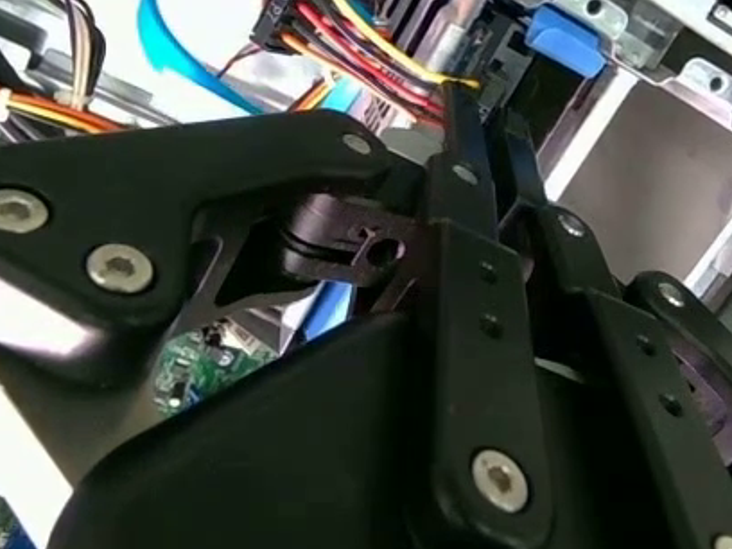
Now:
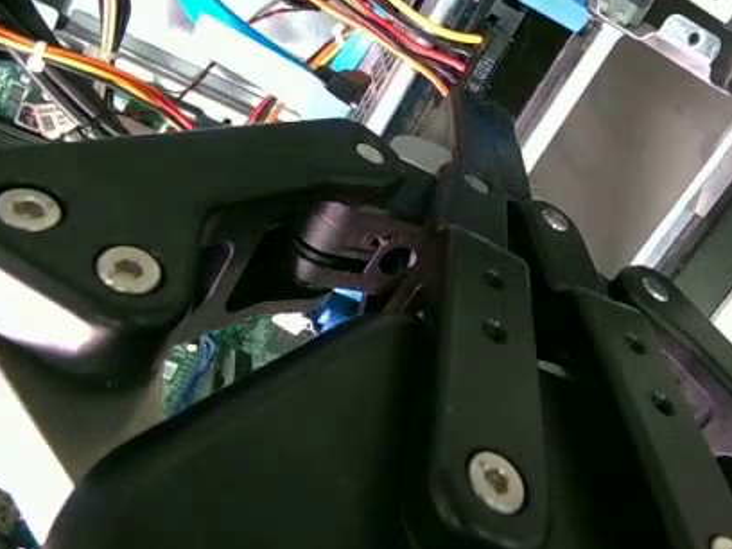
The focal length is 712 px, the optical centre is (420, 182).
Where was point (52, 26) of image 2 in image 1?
[22, 67]
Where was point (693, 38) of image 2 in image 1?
[715, 83]
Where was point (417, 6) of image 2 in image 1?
[411, 50]
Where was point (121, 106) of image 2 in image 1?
hidden
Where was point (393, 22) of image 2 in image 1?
[384, 69]
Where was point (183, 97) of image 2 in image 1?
hidden
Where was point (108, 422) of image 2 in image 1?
on the gripper
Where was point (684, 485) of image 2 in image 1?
on the gripper
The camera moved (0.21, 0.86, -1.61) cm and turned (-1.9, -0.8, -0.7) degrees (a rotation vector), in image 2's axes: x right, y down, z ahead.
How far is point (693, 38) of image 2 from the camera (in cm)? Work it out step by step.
Same point in image 1: (715, 83)
Lens distortion: small
Corrected for the turn = (715, 83) rotated by (1.9, 0.8, 0.7) degrees = (730, 62)
Parallax in x = 730 - 693 = 37 px
Pixels from centre = 730 - 420 = 310 px
Depth = (focal length * move right - pixels from centre * move ahead) / parallax = (712 * 0.21 - 310 * (-1.61)) / 37 = (149.52 - (-499.1)) / 37 = 648.62 / 37 = 17.5 cm
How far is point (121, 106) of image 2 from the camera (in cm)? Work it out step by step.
Same point in image 1: hidden, so can't triangulate
Estimated depth ≈ 30.2 cm
